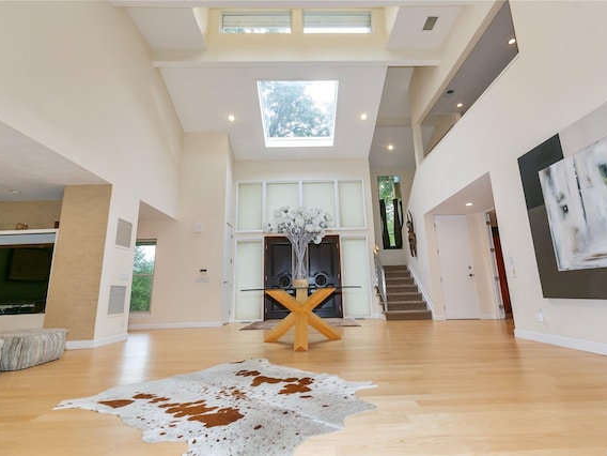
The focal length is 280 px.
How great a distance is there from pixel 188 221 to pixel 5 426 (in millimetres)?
5567

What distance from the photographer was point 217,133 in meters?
7.21

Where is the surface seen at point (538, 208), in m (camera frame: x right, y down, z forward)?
(2.77, -0.23, 3.29)

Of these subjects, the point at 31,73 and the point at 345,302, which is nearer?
the point at 31,73

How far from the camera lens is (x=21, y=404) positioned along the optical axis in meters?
1.73

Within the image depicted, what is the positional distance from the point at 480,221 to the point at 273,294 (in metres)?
5.31

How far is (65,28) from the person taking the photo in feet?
11.0

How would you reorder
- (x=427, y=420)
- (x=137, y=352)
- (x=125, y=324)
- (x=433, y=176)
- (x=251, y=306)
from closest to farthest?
(x=427, y=420) < (x=137, y=352) < (x=125, y=324) < (x=433, y=176) < (x=251, y=306)

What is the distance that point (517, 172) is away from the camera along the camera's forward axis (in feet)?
11.9

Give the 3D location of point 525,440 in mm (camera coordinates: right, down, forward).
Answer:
(918, 879, 1151)

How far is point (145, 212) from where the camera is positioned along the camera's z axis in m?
5.88

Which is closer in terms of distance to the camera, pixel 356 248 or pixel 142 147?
pixel 142 147

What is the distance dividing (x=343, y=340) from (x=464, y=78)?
5.84 m

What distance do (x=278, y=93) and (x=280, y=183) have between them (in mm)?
2334

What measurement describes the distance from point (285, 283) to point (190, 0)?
608 cm

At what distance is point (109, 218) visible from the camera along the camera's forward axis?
4.13 meters

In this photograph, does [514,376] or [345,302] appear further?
[345,302]

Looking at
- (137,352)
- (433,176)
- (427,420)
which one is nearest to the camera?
(427,420)

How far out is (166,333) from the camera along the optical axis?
5.24m

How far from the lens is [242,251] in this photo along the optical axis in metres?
7.64

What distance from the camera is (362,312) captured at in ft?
23.4

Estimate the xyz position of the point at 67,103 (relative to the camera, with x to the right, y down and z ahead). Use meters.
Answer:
(-2.87, -1.51, 3.37)

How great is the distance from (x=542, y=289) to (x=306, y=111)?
6.13 metres
